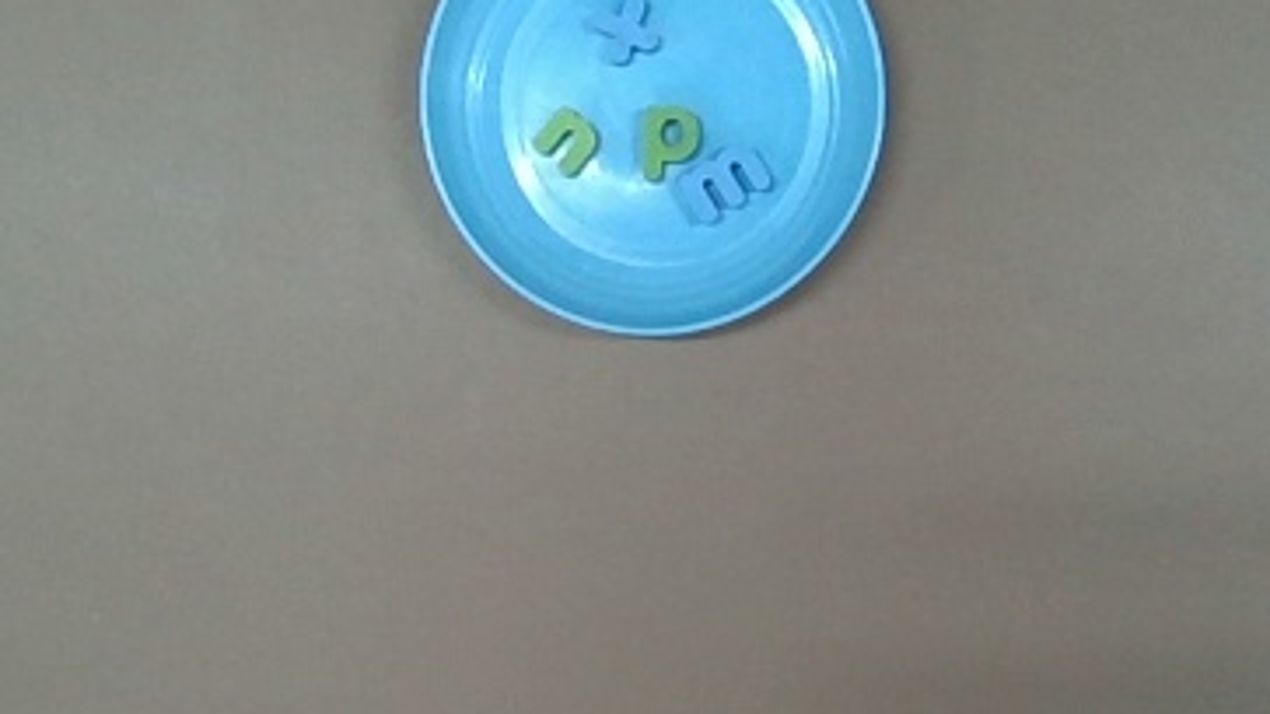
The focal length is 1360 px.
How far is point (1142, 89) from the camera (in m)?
0.60
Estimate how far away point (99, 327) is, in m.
0.62
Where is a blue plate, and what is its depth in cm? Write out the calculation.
Pixel: (652, 57)
Opposite edges: (421, 98), (883, 98)
Size in pixels = 883 - 421 = 462 px
Physical size ≈ 19.8 cm
Distance = focal length * physical size / size in pixels = 1360 * 19.8 / 462 = 58.3 cm
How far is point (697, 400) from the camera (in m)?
0.62
